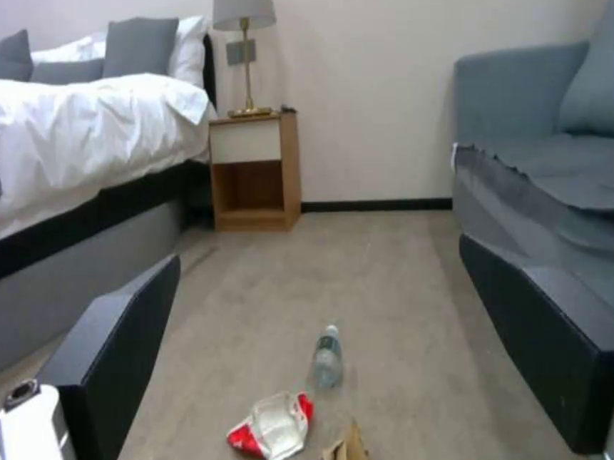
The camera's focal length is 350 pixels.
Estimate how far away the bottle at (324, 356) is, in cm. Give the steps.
Real size ≈ 5.9 cm
Opposite edges: (314, 356), (341, 356)
Apparent size = 341 - 314 = 27 px
Distance from the camera = focal length × real size / apparent size = 350 × 5.9 / 27 = 76.5 cm
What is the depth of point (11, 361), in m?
0.91
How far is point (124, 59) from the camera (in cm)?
172.6
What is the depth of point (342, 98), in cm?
190.8
